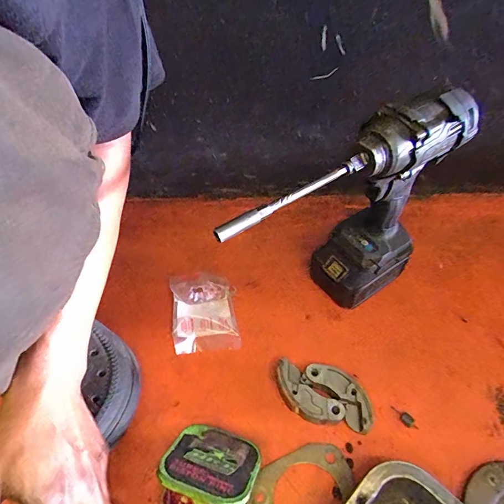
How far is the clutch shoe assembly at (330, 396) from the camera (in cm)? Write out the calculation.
Edge pixels: (276, 382), (371, 405)
Real span parallel to the image plane ≈ 10.7 cm
Apparent span = √((371 - 276)² + (405 - 382)²) = 98 px
Focal length ≈ 370 px
Distance = focal length · real span / apparent span = 370 · 10.7 / 98 = 40.4 cm
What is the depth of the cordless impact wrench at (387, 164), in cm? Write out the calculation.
Edge pixels: (225, 240), (429, 95)
Real span parallel to the image plane ≈ 26.5 cm
Apparent span = √((429 - 225)² + (240 - 95)²) = 250 px
Distance = focal length · real span / apparent span = 370 · 26.5 / 250 = 39.2 cm
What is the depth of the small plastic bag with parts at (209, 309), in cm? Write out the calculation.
Edge pixels: (202, 272), (202, 351)
Real span parallel to the image plane ≈ 10.0 cm
Apparent span = 351 - 272 = 79 px
Distance = focal length · real span / apparent span = 370 · 10.0 / 79 = 46.8 cm
